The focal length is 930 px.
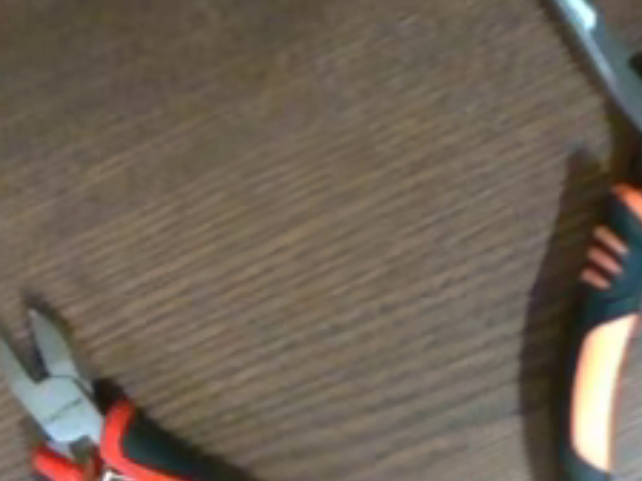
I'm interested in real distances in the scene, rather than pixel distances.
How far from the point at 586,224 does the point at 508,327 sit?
0.102 ft

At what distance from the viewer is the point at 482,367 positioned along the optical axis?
0.730 feet

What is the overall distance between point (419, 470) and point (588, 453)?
0.141 ft

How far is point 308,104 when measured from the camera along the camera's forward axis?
223 millimetres

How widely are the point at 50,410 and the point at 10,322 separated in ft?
0.074

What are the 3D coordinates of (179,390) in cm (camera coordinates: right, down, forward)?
(-3.1, 3.5, 23.2)

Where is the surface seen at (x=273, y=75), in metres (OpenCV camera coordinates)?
(-0.009, -0.038, 0.223)

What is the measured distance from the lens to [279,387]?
0.229 meters

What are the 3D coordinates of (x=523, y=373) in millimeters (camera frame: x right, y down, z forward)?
(49, 32, 221)

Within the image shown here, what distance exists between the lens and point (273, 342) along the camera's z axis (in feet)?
0.748

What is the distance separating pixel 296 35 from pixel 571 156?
69mm

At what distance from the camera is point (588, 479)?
0.674 ft

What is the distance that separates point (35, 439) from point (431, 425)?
3.60 inches

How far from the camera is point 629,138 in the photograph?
21.4 cm

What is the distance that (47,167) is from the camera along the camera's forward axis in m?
0.231

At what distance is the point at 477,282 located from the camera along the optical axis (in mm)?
221

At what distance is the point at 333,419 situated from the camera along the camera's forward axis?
228mm
